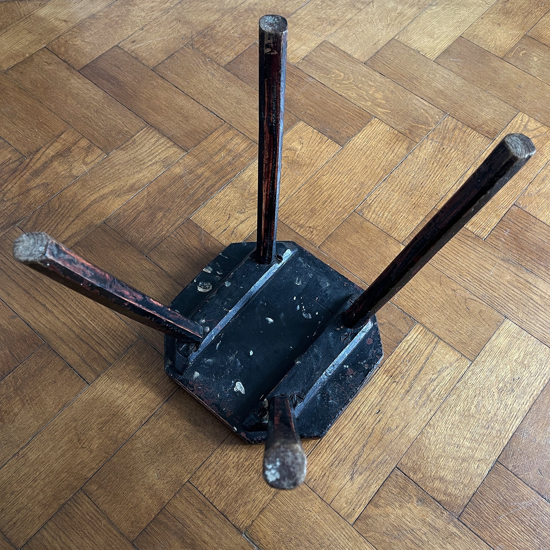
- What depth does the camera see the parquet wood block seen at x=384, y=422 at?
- 88.2 centimeters or so.
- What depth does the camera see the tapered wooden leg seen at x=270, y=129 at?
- 73.9 centimeters or so.
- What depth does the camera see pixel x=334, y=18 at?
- 114.8 centimeters or so.
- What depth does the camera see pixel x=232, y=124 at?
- 104.9 centimeters or so.
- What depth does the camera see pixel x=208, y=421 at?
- 87.1 centimeters or so.
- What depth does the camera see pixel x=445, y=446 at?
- 87.4 centimeters or so.
